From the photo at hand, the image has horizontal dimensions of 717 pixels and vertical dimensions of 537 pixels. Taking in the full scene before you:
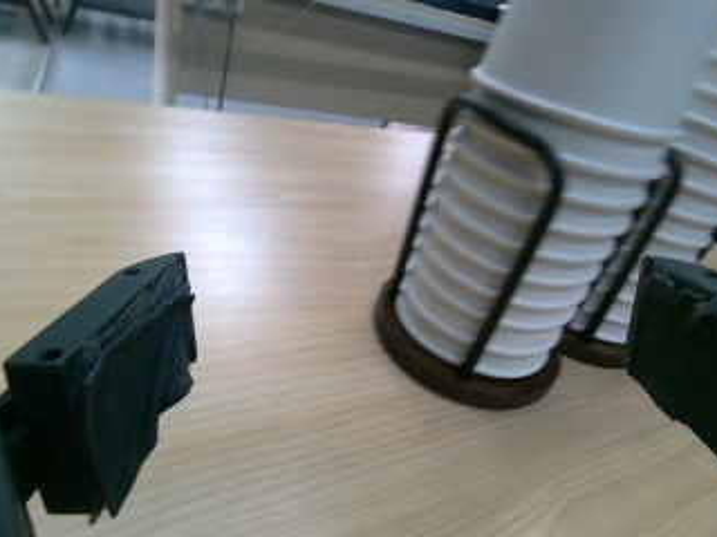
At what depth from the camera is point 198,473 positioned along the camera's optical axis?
0.176 m

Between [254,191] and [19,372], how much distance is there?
1.063 ft

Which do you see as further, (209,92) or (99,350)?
(209,92)

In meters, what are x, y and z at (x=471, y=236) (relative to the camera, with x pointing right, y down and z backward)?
(0.049, -0.014, -0.210)

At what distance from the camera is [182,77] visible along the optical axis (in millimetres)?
1513

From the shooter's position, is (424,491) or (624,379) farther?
(624,379)

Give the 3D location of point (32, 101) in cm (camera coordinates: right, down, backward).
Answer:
(-27.8, -14.2, -41.2)

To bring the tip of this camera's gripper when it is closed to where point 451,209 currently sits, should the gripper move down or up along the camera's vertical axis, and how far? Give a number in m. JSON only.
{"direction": "up", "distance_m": 0.034}

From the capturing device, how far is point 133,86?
2.489 m

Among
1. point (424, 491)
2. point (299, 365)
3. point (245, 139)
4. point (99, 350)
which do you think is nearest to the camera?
point (99, 350)

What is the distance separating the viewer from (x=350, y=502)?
181 millimetres

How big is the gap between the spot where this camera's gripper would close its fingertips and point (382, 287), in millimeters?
172

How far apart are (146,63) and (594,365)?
3.223 metres

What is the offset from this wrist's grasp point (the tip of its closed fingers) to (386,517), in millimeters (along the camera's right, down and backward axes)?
(0, 85, -66)

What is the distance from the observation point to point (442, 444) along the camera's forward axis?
21.4 cm

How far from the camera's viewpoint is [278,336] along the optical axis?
24.6 cm

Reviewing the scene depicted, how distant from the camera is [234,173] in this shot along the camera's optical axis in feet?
1.290

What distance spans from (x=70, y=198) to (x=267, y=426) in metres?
0.208

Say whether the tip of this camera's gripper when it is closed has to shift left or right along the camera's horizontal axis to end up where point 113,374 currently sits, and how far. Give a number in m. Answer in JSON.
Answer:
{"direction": "left", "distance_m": 0.045}

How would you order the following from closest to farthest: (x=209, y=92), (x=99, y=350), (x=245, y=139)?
1. (x=99, y=350)
2. (x=245, y=139)
3. (x=209, y=92)

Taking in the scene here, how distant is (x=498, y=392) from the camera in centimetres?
23.5

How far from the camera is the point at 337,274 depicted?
306 mm

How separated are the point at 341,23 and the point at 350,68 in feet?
0.498

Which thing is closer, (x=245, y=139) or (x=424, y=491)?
(x=424, y=491)

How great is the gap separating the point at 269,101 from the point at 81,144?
4.549 ft

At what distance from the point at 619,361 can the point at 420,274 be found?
144mm

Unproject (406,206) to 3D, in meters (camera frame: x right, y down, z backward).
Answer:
(0.042, -0.053, -0.421)
